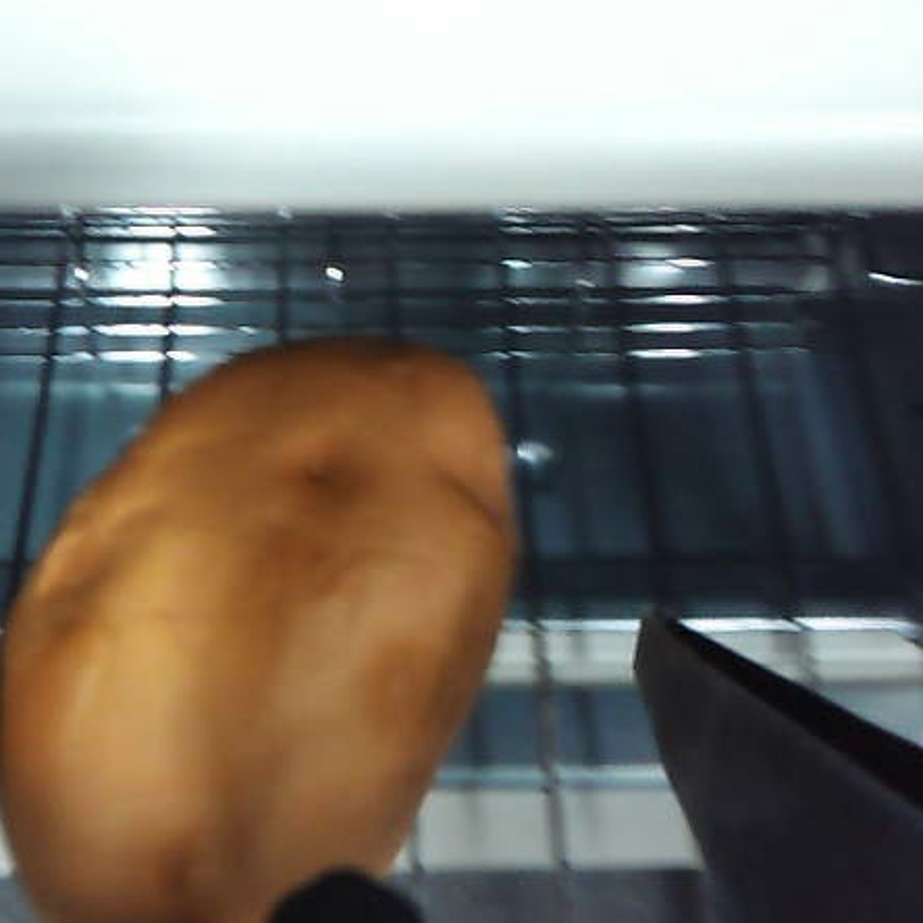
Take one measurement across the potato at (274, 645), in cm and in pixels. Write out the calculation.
Actual size ≈ 5.9 cm
Opposite edges: (1, 645), (495, 645)
Size in the image = 495 − 1 = 494 px
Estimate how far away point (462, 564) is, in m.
0.110
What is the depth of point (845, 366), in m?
0.234
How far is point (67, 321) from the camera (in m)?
0.252
